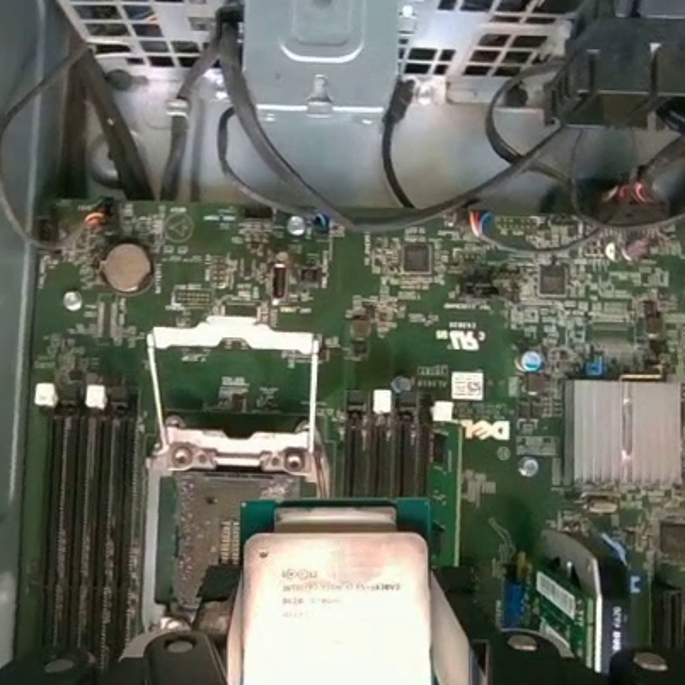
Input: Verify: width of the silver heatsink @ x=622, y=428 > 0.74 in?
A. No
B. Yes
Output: B
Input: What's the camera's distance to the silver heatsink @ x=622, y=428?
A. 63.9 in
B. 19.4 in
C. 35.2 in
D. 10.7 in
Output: D
